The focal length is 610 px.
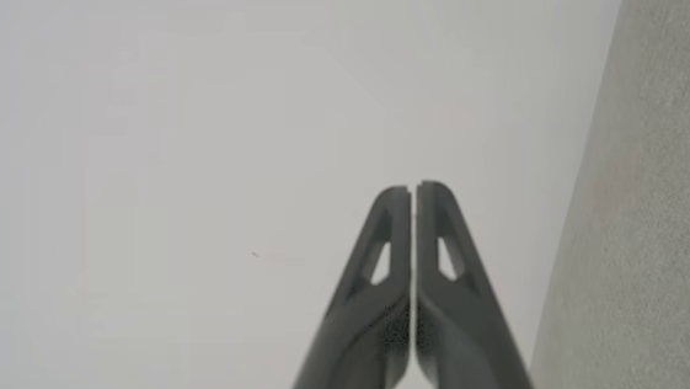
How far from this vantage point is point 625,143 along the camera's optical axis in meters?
0.350

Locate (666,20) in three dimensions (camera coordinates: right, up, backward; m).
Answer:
(0.165, 0.088, -0.287)

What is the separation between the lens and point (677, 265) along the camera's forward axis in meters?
0.275

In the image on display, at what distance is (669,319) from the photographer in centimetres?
28.5

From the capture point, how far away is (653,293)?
0.302 metres

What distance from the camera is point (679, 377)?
275 mm

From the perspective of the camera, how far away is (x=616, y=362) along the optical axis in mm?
356

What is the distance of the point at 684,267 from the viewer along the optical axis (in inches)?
10.55

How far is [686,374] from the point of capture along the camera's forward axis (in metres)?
0.268

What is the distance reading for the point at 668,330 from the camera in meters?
0.285
